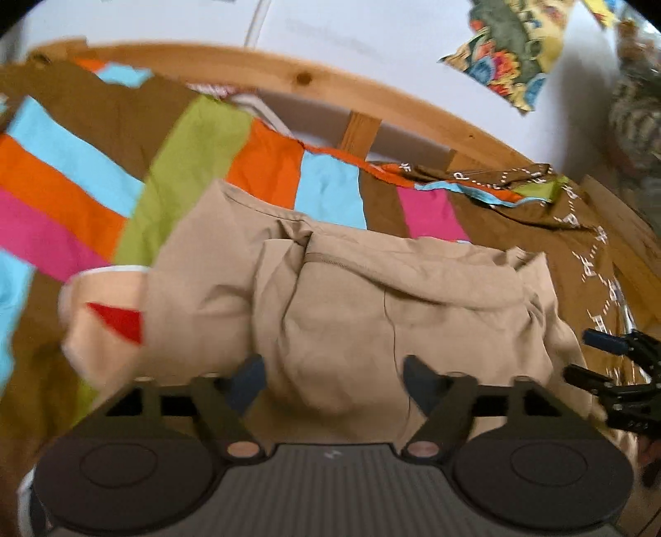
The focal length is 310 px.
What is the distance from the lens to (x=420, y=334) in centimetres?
22.4

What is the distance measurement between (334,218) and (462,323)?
0.191 m

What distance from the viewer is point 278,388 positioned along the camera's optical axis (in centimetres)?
18.7

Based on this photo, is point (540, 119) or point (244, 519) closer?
point (244, 519)

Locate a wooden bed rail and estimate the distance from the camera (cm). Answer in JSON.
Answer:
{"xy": [371, 98], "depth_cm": 39.6}

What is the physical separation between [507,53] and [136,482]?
70.2cm

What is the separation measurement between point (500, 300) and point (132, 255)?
34.4cm

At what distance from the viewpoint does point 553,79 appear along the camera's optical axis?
408mm

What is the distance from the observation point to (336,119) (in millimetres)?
418

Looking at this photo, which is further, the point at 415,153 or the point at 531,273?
the point at 415,153

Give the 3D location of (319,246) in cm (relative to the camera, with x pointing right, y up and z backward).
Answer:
(-1.0, 3.0, -23.2)

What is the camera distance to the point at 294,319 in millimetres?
211

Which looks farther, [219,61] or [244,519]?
[219,61]

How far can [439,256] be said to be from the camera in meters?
0.324

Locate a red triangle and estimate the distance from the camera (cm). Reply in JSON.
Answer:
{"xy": [107, 321], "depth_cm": 18.2}

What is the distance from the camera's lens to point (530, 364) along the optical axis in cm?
24.3

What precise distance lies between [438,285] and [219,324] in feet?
0.609

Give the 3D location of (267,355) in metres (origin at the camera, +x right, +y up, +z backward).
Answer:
(-0.043, -0.046, -0.195)

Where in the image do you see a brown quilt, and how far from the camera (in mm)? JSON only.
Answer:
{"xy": [103, 111], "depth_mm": 193}

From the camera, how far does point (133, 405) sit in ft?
0.248
